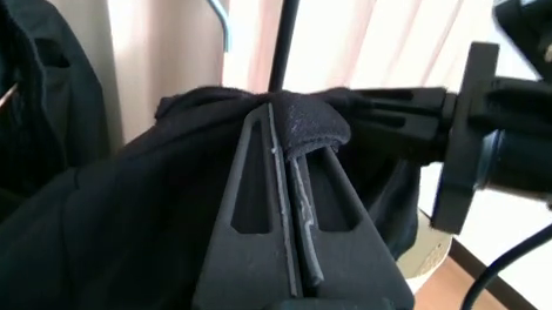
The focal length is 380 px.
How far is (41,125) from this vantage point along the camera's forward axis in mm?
364

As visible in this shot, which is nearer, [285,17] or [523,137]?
[523,137]

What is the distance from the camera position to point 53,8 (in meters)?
0.43

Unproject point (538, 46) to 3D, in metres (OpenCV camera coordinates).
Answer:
(0.111, -0.046, 0.167)

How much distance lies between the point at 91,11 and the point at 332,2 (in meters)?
0.45

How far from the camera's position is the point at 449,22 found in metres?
0.98

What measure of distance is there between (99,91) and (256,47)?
0.30 meters

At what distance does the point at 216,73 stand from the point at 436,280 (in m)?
1.23

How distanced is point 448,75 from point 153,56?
879 mm

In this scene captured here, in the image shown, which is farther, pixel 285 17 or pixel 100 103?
pixel 100 103

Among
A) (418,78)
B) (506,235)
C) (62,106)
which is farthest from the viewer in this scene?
(506,235)

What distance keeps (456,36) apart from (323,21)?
1.537ft

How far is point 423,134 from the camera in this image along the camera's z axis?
0.23m

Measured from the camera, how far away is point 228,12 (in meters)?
0.62

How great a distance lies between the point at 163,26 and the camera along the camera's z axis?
58.5 centimetres

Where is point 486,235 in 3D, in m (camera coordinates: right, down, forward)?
(0.740, 0.282, 1.412)

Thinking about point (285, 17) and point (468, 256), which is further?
point (468, 256)

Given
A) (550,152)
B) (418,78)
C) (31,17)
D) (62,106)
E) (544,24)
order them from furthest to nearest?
(418,78), (62,106), (31,17), (550,152), (544,24)

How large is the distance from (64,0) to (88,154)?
0.698ft

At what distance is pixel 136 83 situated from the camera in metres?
0.60

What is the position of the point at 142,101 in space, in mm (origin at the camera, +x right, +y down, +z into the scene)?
(-227, -91, 636)

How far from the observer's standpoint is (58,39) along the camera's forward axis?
0.43 m

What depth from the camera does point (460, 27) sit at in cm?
101.2
